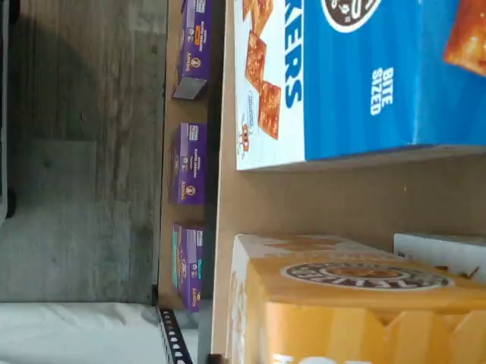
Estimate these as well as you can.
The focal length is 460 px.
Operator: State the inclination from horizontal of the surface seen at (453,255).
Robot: Approximately 87°.
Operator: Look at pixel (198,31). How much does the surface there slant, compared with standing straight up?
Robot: Approximately 87°.
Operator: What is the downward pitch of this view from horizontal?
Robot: Approximately 76°.
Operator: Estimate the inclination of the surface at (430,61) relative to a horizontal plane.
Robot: Approximately 20°.
